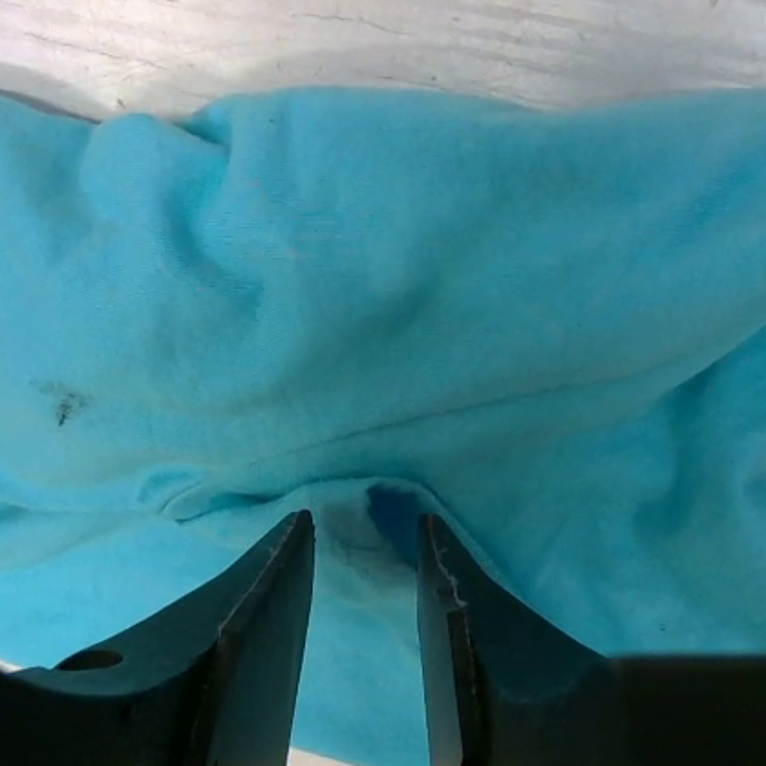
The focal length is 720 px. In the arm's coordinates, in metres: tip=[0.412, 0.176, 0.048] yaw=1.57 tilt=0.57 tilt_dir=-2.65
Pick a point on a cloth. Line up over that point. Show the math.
Cloth: pixel (646, 339)
Going straight down, the gripper lands at: (382, 502)
Error right in the image ≈ 0.050 m
Error up in the image ≈ 0.043 m
Image right, in the arm's axes = (cos(yaw), sin(yaw)) = (cos(1.57), sin(1.57)) = (0.001, 1.000)
Image up, in the arm's axes = (-sin(yaw), cos(yaw)) = (-1.000, 0.001)
Move = error right * image right + error up * image up = 0.050 * (0.001, 1.000) + 0.043 * (-1.000, 0.001) = (-0.043, 0.050) m
New position = tip + move = (0.412, 0.176) + (-0.043, 0.050) = (0.369, 0.226) m
Distance to move = sqrt((-0.043)^2 + 0.050^2) = 0.066 m
Lined up already (within 0.02 m)? 0.066 >= 0.02, so no
